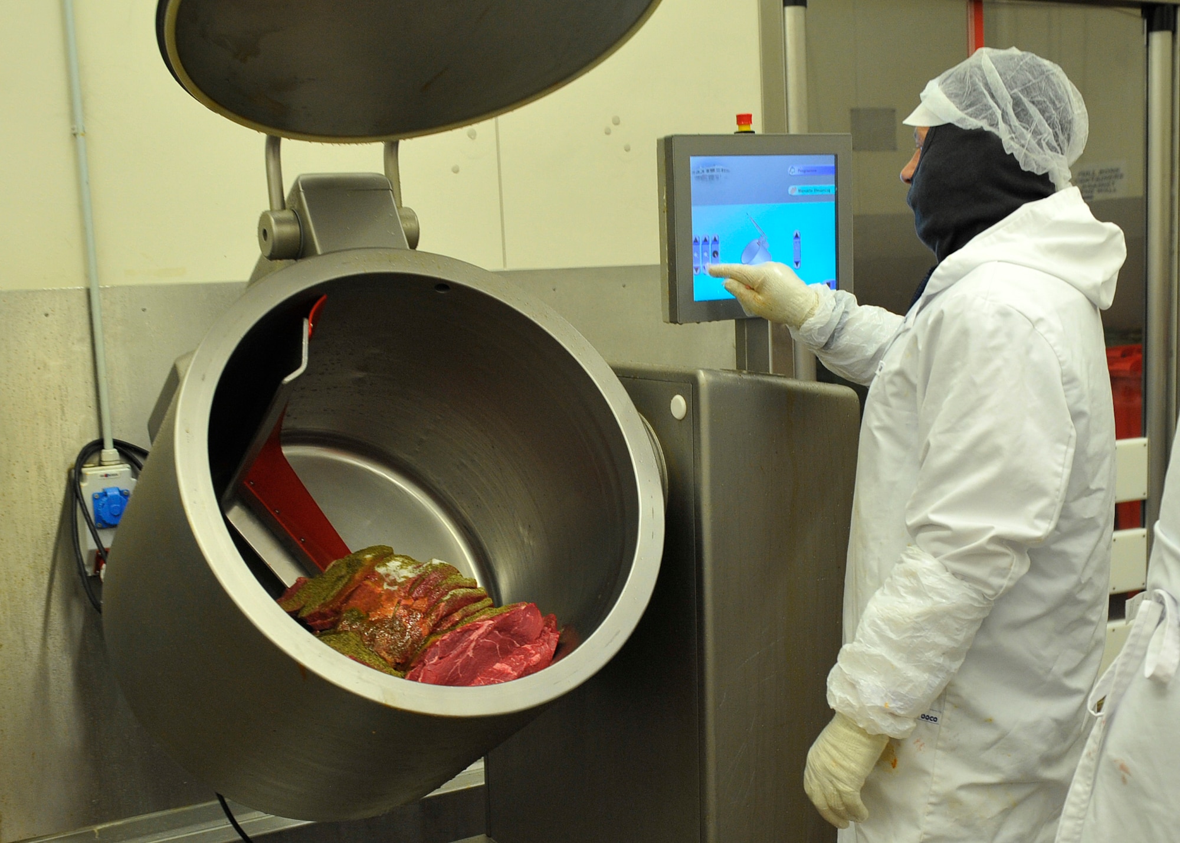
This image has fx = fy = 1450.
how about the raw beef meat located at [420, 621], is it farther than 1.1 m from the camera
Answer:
yes
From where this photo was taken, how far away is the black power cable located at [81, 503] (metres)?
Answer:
2.50 m
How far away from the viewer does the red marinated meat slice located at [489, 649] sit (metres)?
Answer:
1.90 m
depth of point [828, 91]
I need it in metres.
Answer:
3.31 m
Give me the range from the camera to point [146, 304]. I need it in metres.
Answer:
2.59 m
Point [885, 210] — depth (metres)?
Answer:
3.44 m
